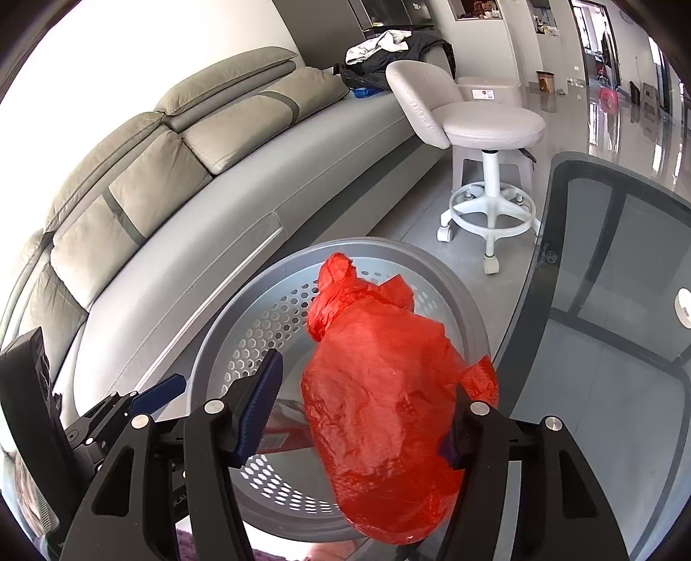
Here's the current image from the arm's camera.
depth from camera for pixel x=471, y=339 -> 0.147 metres.
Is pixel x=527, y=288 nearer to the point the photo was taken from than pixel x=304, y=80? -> Yes.
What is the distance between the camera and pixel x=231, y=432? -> 0.069 metres.
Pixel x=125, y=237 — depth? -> 0.655 metres.
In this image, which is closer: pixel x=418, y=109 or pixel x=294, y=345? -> Pixel x=294, y=345.
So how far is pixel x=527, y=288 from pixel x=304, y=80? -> 1.231 metres.
